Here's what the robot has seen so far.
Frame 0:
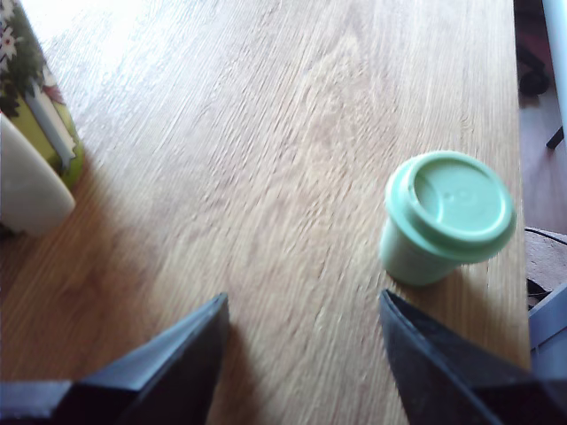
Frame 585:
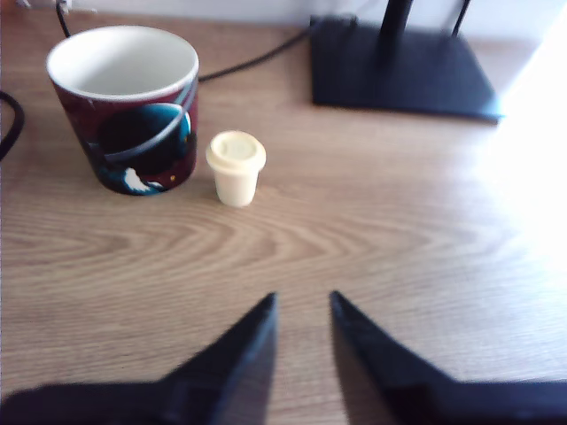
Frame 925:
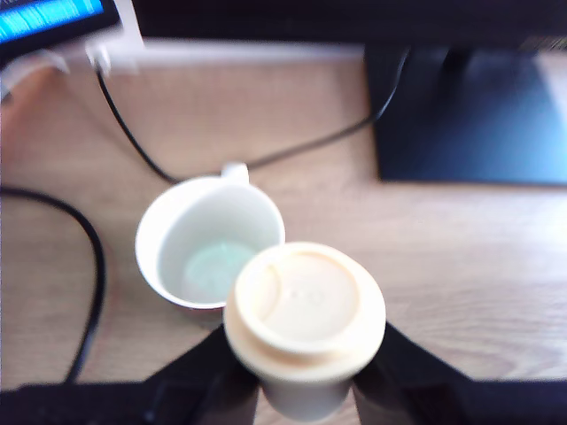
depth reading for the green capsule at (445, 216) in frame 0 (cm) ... 11
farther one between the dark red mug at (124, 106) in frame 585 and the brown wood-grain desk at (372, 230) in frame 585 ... brown wood-grain desk
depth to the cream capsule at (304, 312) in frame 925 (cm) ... 8
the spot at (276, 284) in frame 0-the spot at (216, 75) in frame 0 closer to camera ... spot at (276, 284) in frame 0
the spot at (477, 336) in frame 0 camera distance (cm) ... 13
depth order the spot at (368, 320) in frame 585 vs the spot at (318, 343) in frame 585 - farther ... spot at (318, 343) in frame 585
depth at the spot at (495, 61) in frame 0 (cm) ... 21
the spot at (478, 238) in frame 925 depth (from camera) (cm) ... 28
